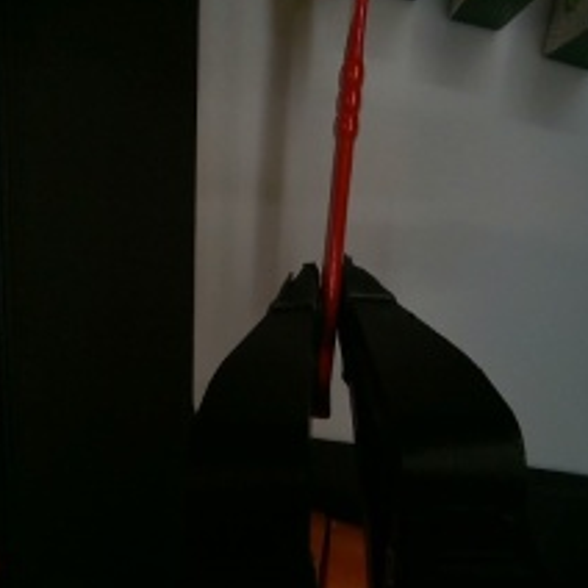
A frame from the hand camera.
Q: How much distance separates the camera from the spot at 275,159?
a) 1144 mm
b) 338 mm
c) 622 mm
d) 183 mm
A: d
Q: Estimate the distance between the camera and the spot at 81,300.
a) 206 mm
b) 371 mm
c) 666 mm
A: a
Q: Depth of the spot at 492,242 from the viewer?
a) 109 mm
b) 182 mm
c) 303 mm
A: b
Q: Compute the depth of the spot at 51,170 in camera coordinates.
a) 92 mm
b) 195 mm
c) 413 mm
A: b
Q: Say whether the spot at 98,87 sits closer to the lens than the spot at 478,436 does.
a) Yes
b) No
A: b
